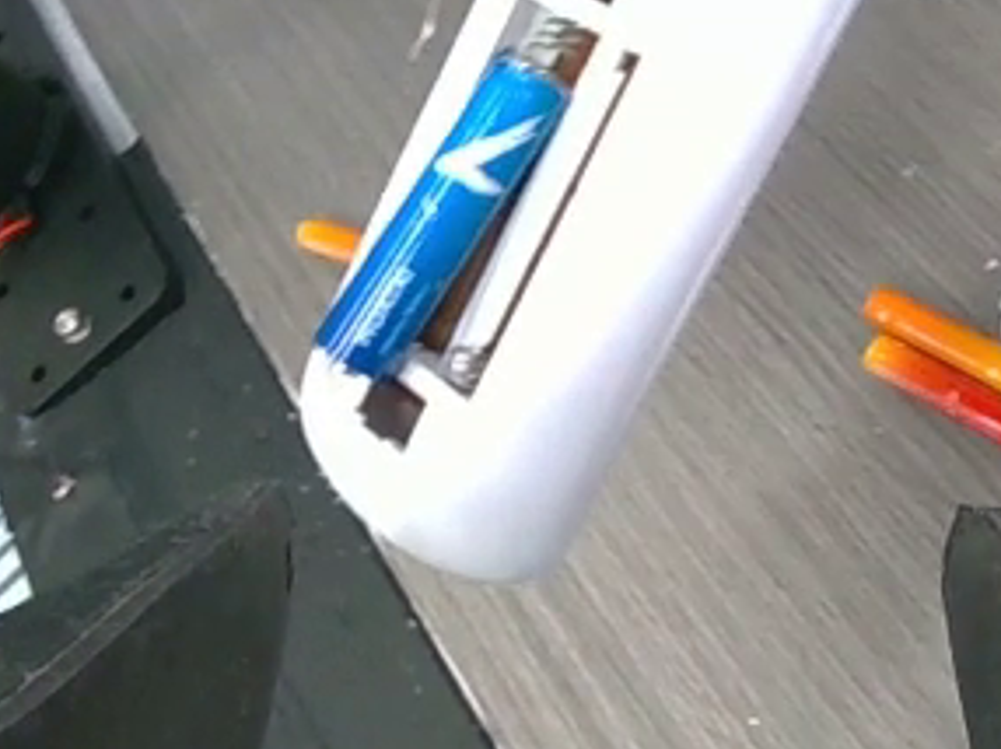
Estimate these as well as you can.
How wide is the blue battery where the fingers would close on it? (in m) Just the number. 0.010
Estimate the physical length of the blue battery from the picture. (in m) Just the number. 0.042
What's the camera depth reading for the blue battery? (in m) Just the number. 0.158
